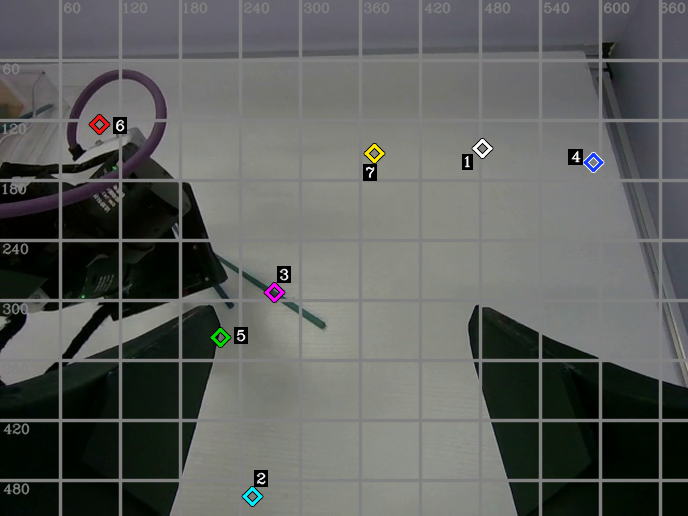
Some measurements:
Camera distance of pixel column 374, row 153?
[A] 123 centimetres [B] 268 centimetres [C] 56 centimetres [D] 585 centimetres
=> [C] 56 centimetres
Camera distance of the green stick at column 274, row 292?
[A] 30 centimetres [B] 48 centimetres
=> [B] 48 centimetres
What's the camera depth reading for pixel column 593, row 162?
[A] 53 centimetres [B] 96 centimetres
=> [A] 53 centimetres
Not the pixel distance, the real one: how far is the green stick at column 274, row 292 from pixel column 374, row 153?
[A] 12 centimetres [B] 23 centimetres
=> [B] 23 centimetres
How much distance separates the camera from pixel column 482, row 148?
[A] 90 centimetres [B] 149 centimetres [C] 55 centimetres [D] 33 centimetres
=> [C] 55 centimetres
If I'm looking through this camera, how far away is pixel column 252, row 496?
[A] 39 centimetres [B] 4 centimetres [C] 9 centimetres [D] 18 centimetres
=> [A] 39 centimetres
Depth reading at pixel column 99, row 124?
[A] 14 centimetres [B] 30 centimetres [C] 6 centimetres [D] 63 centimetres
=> [D] 63 centimetres
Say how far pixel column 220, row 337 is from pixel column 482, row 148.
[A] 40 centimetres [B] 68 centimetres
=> [A] 40 centimetres
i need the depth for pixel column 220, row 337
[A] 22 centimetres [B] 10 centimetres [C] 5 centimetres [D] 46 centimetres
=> [D] 46 centimetres
